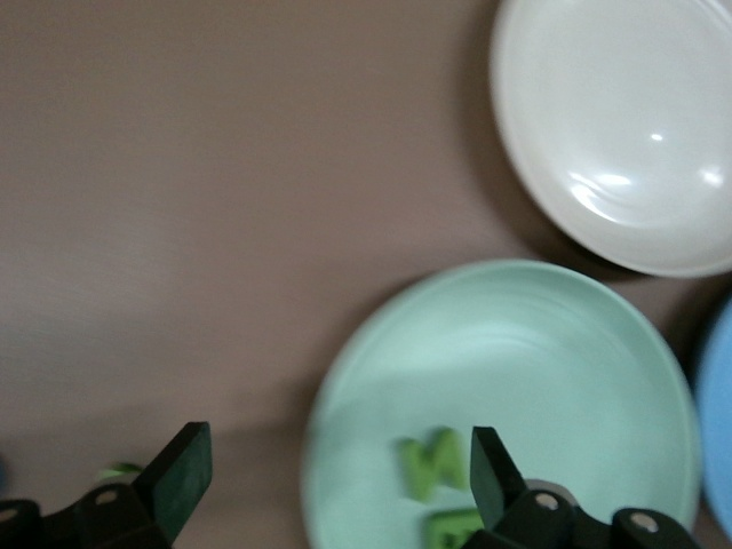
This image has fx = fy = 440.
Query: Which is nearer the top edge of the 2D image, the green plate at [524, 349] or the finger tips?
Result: the green plate at [524, 349]
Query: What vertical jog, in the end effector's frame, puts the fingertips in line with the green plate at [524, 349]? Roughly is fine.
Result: 2 centimeters up
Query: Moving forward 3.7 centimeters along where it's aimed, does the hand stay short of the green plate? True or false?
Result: true
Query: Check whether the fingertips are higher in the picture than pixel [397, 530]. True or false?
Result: true
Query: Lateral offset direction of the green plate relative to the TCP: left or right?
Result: right
